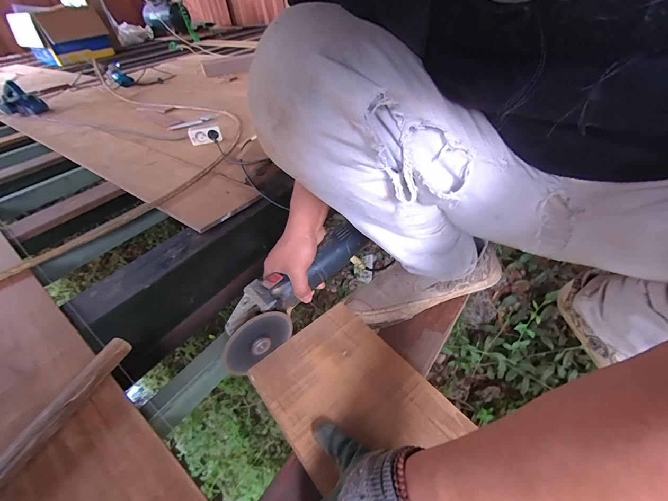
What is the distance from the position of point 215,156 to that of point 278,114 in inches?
31.59

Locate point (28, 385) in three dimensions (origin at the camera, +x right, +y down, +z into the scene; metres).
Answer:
(-0.442, 0.196, 0.441)

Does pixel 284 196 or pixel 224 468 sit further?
pixel 224 468

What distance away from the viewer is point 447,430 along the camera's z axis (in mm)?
346

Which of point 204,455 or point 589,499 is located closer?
point 589,499

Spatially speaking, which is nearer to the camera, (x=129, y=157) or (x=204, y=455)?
(x=129, y=157)

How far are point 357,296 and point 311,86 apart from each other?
35.8 centimetres

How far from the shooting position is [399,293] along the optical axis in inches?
18.76

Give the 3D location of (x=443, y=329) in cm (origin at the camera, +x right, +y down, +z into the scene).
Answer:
(17.0, 12.3, 47.2)

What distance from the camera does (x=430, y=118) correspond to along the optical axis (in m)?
0.246

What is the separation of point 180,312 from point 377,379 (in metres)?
0.548

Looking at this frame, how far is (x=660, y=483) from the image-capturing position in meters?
0.137

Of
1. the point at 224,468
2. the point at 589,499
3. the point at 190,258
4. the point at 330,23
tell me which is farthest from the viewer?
the point at 224,468

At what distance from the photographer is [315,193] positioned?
0.322 meters

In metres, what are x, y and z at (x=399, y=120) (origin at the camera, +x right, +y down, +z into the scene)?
(0.050, -0.100, 0.233)

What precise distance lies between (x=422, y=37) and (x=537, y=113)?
9.0 cm

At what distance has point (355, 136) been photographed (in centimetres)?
23.0

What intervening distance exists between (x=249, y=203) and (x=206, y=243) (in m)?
0.151

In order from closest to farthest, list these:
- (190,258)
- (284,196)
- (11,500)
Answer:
1. (11,500)
2. (190,258)
3. (284,196)

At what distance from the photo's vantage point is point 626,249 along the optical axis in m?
0.274

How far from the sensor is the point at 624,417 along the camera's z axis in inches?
6.04

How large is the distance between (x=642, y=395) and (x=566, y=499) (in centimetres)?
7.0

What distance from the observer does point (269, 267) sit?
0.459m
